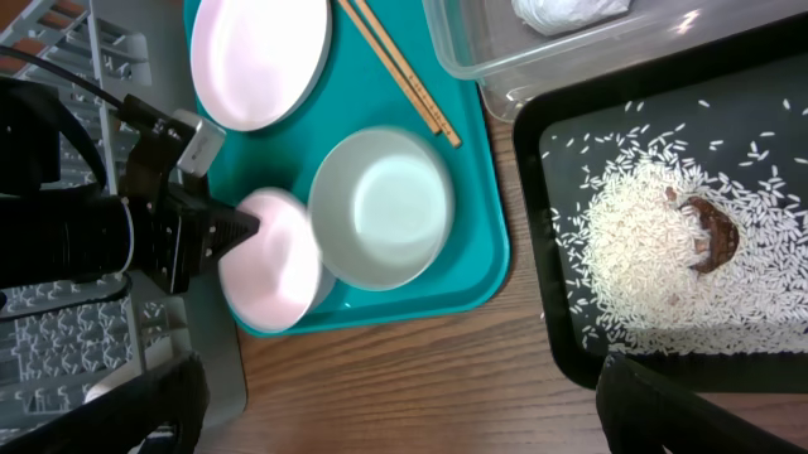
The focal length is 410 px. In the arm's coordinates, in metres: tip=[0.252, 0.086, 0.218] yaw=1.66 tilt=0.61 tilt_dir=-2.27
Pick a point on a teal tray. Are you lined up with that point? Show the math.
Teal tray: at (273, 157)
Going straight down, the gripper lands at: (537, 274)
Error right in the picture ≈ -0.262 m
Error up in the picture ≈ 0.102 m
Picture right, in the arm's axes = (cos(yaw), sin(yaw)) = (cos(1.66), sin(1.66)) = (-0.089, 0.996)
Picture up, in the arm's axes = (-sin(yaw), cos(yaw)) = (-0.996, -0.089)
Move = error right · picture right + error up · picture up = -0.262 · (-0.089, 0.996) + 0.102 · (-0.996, -0.089) = (-0.078, -0.270) m
Goal = tip + move = (0.252, 0.086) + (-0.078, -0.270) = (0.174, -0.184) m
Distance to move = √((-0.078)² + (-0.270)²) = 0.281 m
Lined up (within 0.02 m)? 0.281 ≥ 0.02, so no
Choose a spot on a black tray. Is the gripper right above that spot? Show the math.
Black tray: at (759, 372)
Going straight down, the gripper lands at: (537, 274)
Error right in the picture ≈ 0.122 m
Error up in the picture ≈ -0.050 m
Picture right, in the arm's axes = (cos(yaw), sin(yaw)) = (cos(1.66), sin(1.66)) = (-0.089, 0.996)
Picture up, in the arm's axes = (-sin(yaw), cos(yaw)) = (-0.996, -0.089)
Move = error right · picture right + error up · picture up = 0.122 · (-0.089, 0.996) + (-0.050) · (-0.996, -0.089) = (0.039, 0.126) m
Goal = tip + move = (0.252, 0.086) + (0.039, 0.126) = (0.291, 0.212) m
Distance to move = √(0.039² + 0.126²) = 0.132 m
Lined up (within 0.02 m)? 0.132 ≥ 0.02, so no
